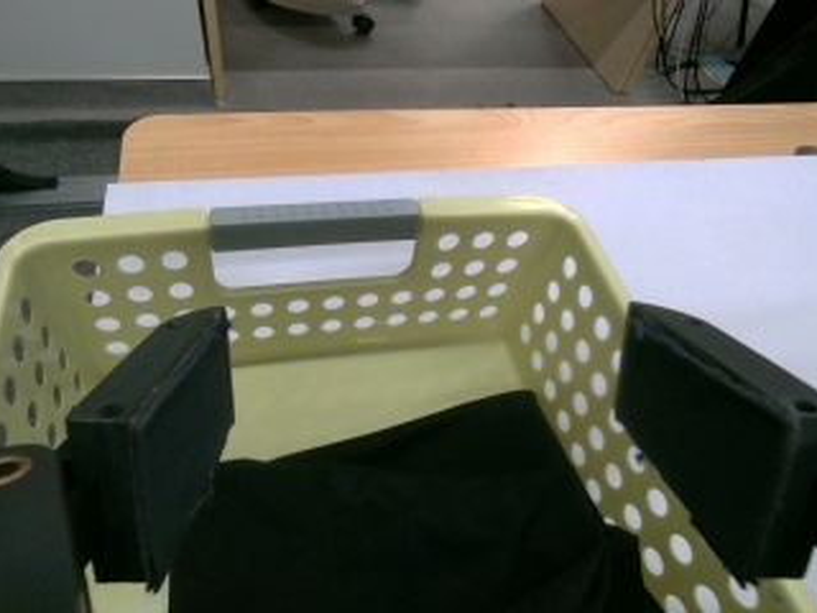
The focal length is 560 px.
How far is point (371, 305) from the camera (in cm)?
24.3
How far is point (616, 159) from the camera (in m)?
0.424
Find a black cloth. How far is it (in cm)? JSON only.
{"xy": [432, 517], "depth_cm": 19.6}
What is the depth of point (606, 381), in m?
0.205
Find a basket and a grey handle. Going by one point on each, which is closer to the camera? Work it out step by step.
Basket: at (496, 315), depth ≈ 26.4 cm
Grey handle: at (274, 226), depth ≈ 20.0 cm
Comparison: 20.0 < 26.4
Answer: grey handle
